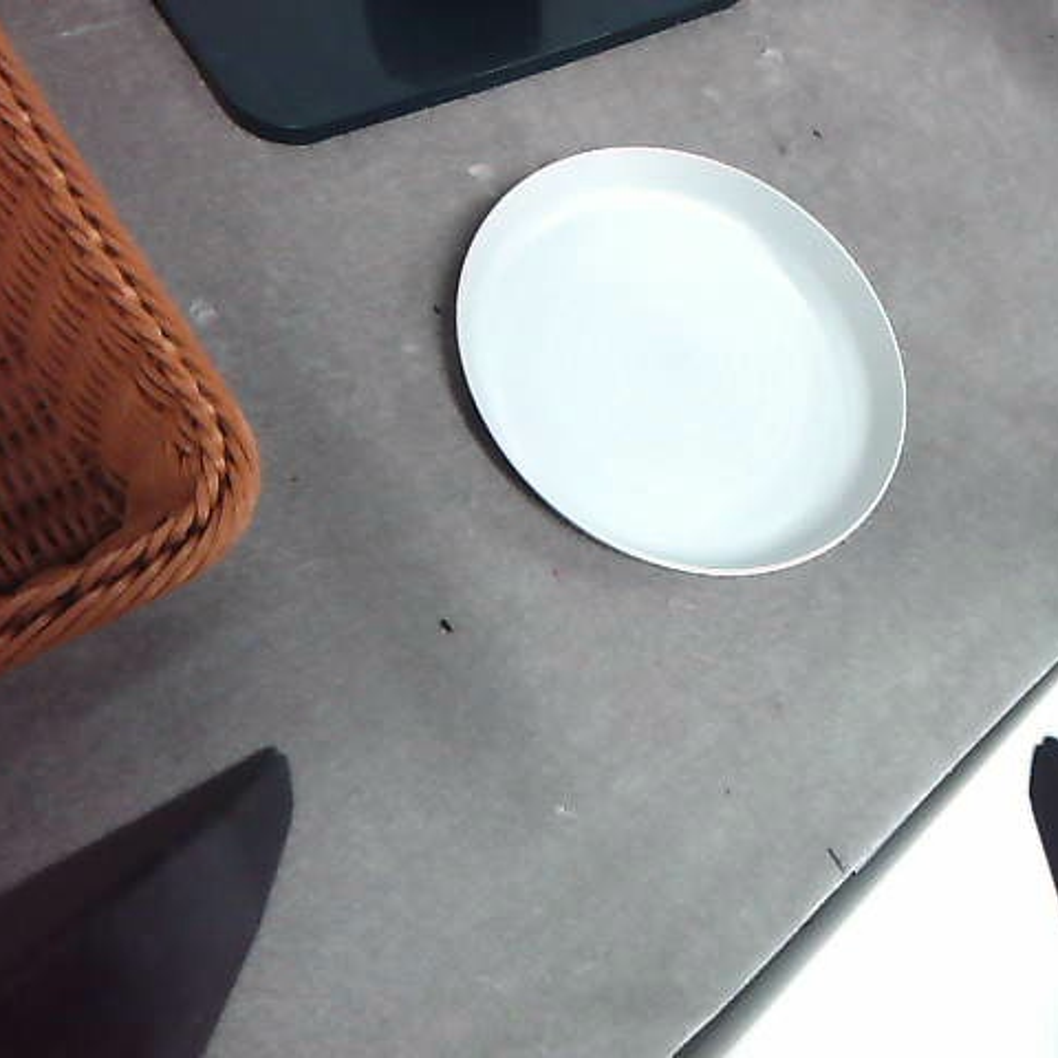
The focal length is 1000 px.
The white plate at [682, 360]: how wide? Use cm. About 18.8 cm across.
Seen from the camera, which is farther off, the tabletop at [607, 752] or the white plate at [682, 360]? The white plate is further.
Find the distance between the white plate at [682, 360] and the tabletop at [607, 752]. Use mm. About 161 mm.
